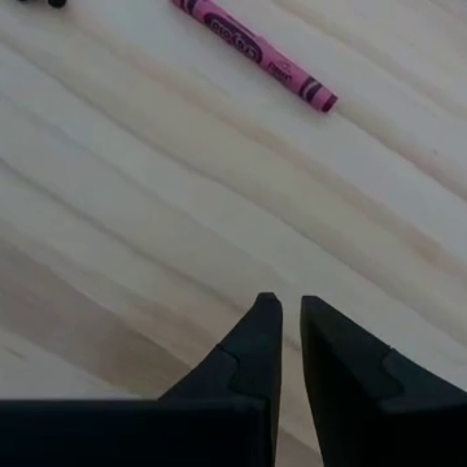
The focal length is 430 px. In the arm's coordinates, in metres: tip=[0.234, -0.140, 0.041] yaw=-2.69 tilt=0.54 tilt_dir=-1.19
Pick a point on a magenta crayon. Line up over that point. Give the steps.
Magenta crayon: pixel (254, 47)
Where the gripper would land: (278, 311)
Error right in the image ≈ -0.009 m
Error up in the image ≈ 0.105 m
Image right, in the arm's axes = (cos(yaw), sin(yaw)) = (cos(-2.69), sin(-2.69)) = (-0.900, -0.436)
Image up, in the arm's axes = (-sin(yaw), cos(yaw)) = (0.436, -0.900)
Move = error right × image right + error up × image up = -0.009 × (-0.900, -0.436) + 0.105 × (0.436, -0.900) = (0.054, -0.091) m
Target = tip + move = (0.234, -0.140) + (0.054, -0.091) = (0.288, -0.231) m
Distance to move = √(0.054² + (-0.091)²) = 0.106 m
Lined up before the move (within 0.02 m)? 0.106 ≥ 0.02, so no
